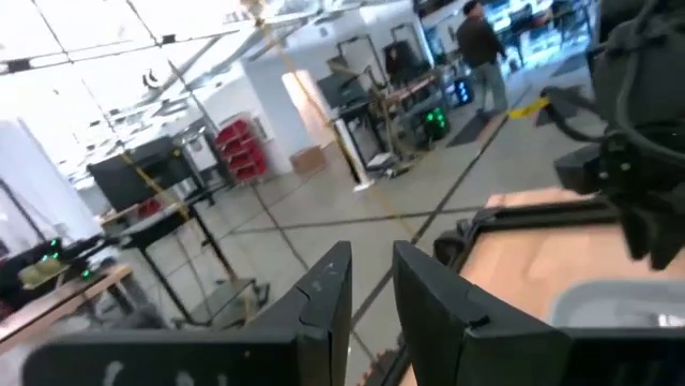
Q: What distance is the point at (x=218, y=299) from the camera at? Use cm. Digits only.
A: 284
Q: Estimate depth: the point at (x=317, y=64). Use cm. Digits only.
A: 543
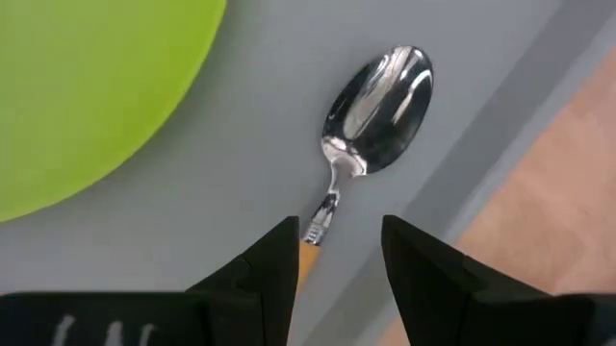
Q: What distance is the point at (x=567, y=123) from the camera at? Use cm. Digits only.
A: 17
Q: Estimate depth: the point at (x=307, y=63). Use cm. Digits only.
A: 14
